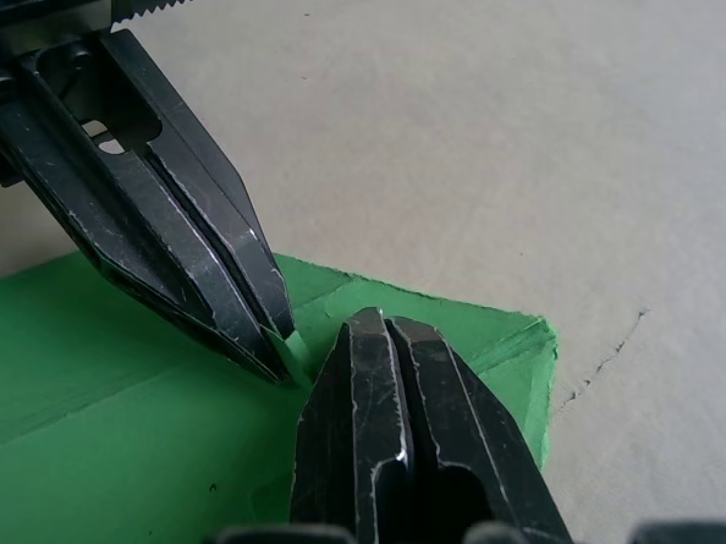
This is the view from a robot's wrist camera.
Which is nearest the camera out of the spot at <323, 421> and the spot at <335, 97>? The spot at <323, 421> is closest.
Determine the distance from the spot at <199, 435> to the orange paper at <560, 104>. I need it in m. I can't answer that: there isn't an orange paper in the photo.
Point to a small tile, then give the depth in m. I don't see the small tile anywhere in the frame.
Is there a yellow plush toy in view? no
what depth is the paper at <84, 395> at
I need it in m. Roughly 0.098m from the viewpoint.
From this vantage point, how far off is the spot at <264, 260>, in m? 0.094m or so.
